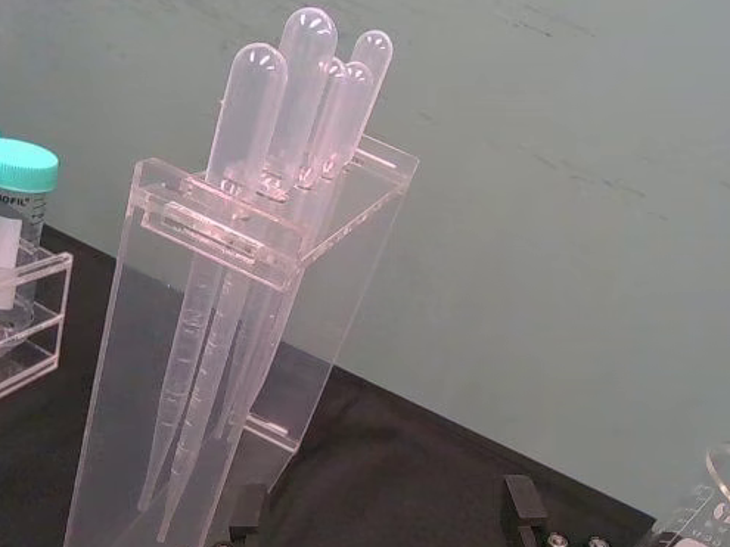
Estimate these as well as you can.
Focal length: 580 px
The 3D distance between the spot at pixel (272, 434) and the spot at pixel (139, 389) comes to 20 cm.
Between the spot at pixel (421, 490) and the spot at pixel (552, 361), the one lying at greater depth is the spot at pixel (552, 361).
Taking depth into account, the spot at pixel (421, 490) and the spot at pixel (552, 361) are 48 cm apart.
The spot at pixel (328, 475) appears at a camera distance of 34 cm.
The estimated depth of the spot at pixel (367, 152) from the camera is 27 cm.
The additional distance from the camera to the spot at pixel (272, 434), beyond the spot at pixel (139, 389), is 18 cm.
The spot at pixel (177, 280) has a depth from the camera of 15 cm.
As the crow flies, the spot at pixel (177, 280) to the spot at pixel (328, 475) is 22 cm.
